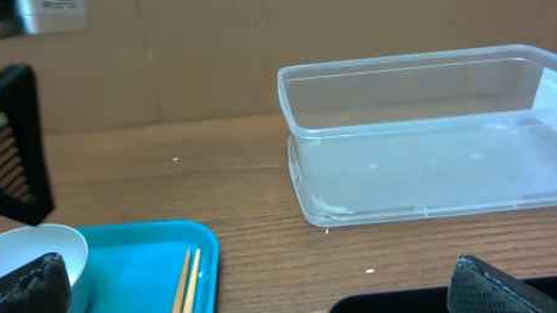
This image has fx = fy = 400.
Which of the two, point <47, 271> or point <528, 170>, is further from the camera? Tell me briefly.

Point <528, 170>, by depth.

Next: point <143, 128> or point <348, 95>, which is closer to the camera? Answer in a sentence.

Point <348, 95> is nearer the lens.

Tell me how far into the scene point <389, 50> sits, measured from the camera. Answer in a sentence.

Its depth is about 0.60 metres.

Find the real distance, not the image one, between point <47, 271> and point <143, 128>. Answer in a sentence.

The distance is about 0.58 metres.

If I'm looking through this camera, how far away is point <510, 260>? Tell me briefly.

0.34 metres or so.

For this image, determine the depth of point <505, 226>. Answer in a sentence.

It's 0.38 metres away.

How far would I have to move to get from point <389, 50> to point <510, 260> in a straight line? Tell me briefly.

About 0.36 metres.

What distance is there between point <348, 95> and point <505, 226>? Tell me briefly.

Estimated: 0.22 metres.

